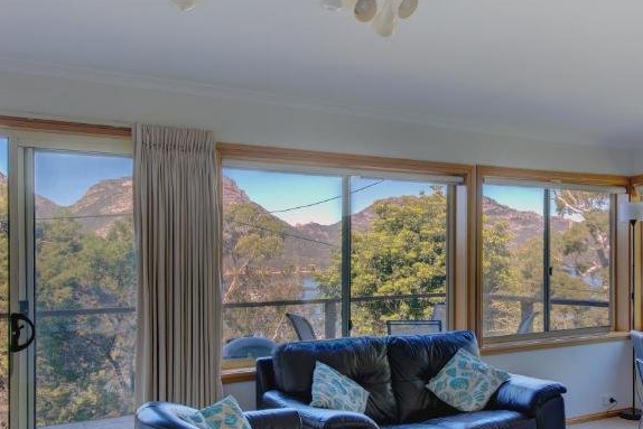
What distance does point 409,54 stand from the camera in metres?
3.40

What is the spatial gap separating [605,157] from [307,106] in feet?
9.73

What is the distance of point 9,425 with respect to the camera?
352 centimetres

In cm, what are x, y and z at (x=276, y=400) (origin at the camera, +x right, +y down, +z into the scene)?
(-26, 108, 363)

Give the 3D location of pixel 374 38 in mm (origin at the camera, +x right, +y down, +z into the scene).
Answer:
(272, -858, 3188)

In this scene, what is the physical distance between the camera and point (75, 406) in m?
3.67

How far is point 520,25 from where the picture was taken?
2926 millimetres

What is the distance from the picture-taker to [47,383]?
3629 millimetres

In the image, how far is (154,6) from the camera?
2859 millimetres

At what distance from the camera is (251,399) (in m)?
4.09

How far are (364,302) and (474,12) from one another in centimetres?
244

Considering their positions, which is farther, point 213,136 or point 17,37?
point 213,136

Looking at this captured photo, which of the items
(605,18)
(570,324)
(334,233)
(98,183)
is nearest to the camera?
(605,18)

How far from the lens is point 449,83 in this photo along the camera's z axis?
3929mm

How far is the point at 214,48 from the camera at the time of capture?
11.1 ft

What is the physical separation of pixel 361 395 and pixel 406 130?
2.05 meters

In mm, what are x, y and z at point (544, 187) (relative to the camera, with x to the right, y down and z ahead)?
(1946, -235, 5352)

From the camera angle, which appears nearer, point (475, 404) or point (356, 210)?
point (475, 404)

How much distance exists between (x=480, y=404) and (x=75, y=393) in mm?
2429

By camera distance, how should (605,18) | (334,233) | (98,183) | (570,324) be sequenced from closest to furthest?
(605,18), (98,183), (334,233), (570,324)

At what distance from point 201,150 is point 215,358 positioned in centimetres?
127

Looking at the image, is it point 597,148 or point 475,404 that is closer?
point 475,404

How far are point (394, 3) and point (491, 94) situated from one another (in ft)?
6.65
